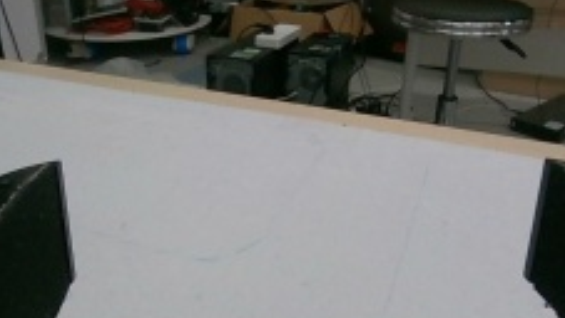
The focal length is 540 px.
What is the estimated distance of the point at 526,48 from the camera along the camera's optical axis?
2212 mm

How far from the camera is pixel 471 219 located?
315 millimetres

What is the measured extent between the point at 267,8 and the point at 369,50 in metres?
0.56

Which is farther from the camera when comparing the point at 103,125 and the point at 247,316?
the point at 103,125

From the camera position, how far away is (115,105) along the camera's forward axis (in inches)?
18.16

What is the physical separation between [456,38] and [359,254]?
104.5cm

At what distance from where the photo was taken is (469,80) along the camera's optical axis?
8.028ft

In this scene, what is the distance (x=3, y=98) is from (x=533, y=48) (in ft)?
7.13

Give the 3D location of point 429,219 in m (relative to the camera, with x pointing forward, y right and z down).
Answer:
(0.313, 0.082, 0.035)

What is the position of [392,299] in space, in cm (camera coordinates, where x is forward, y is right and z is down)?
(25.2, 5.0, 6.5)

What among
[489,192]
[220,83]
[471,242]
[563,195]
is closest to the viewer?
[563,195]

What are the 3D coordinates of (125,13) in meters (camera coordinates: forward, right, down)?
(2.942, -0.871, -0.806)

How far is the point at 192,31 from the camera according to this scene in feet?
9.61

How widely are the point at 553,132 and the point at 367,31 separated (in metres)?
1.18

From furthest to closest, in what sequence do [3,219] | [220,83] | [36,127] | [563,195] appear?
[220,83], [36,127], [563,195], [3,219]

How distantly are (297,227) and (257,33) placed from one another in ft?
5.16

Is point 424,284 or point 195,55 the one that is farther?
point 195,55

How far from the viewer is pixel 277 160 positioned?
14.70 inches

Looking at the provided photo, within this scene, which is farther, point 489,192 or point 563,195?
point 489,192

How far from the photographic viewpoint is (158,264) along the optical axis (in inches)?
10.56

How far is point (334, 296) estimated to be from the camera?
9.88 inches

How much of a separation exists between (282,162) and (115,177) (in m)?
0.11

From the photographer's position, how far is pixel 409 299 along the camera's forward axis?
25.2 centimetres
